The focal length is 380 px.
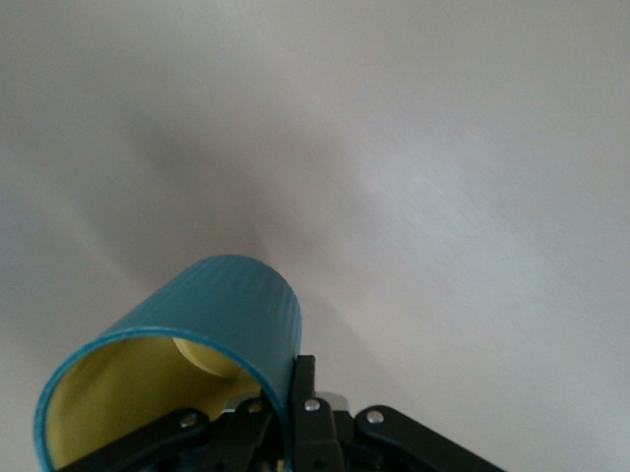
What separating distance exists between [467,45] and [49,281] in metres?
0.33

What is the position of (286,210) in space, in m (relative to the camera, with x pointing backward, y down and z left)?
(-0.258, -0.018, 0.021)

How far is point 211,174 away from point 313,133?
74 mm

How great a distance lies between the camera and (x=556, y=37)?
22.8 centimetres

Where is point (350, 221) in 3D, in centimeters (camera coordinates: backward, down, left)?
(-25.7, -1.1, -2.2)

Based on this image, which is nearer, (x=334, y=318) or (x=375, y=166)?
(x=375, y=166)

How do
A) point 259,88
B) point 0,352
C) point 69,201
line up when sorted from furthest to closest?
point 0,352 → point 69,201 → point 259,88

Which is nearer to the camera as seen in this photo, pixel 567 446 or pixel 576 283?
pixel 576 283

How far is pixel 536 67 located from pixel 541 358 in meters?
0.20

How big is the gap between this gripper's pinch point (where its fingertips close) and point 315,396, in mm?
38

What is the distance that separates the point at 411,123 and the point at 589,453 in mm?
277

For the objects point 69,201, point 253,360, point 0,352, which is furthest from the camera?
point 0,352

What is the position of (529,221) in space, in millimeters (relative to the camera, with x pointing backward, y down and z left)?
(-251, -10, -140)

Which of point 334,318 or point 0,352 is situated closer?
point 334,318

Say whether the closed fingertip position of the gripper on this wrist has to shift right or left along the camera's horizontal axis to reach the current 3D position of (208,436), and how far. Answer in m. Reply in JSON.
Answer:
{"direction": "left", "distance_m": 0.021}

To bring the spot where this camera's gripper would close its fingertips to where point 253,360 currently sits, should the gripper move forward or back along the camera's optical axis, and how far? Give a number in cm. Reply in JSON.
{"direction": "back", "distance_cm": 5.0}

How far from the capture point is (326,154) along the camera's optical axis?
249 mm

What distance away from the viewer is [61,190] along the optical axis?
263 millimetres

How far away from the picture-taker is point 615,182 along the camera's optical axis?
0.24m

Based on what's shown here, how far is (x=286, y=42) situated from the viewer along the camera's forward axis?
23.6cm

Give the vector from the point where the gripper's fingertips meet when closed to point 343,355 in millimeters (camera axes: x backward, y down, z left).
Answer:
(-113, 26, -29)

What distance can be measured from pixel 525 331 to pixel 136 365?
24.7 centimetres

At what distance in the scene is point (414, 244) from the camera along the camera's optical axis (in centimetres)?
25.8

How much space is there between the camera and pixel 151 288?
10.76 inches

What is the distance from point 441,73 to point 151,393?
0.24 m

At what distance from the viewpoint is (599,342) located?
264 mm

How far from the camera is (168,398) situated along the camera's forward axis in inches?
6.88
